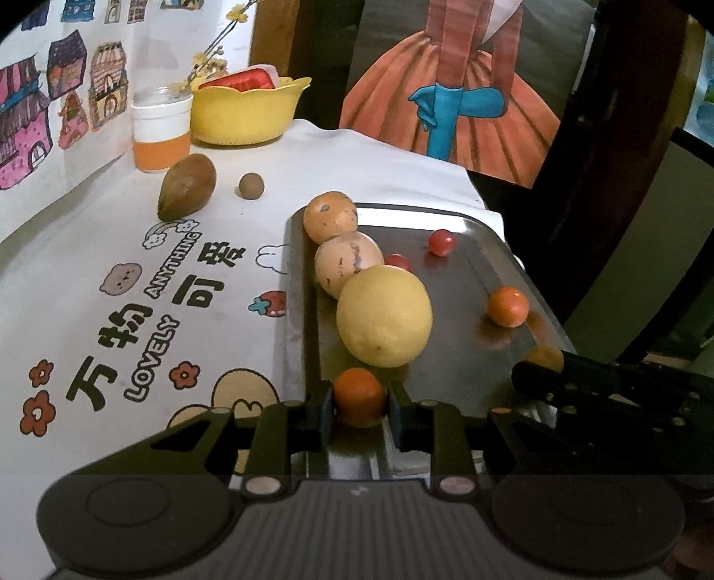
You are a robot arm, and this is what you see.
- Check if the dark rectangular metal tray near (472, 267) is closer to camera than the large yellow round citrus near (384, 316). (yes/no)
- no
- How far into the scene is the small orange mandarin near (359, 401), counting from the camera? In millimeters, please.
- 138 mm from the camera.
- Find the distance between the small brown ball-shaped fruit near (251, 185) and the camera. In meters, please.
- 0.312 m or so.
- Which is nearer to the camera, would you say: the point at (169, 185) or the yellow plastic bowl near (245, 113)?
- The point at (169, 185) is closer.
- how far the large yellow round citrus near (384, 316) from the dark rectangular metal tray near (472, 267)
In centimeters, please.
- Roughly 16.5 cm in a straight line.
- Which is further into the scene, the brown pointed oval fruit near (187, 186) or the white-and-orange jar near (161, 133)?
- The white-and-orange jar, by depth.
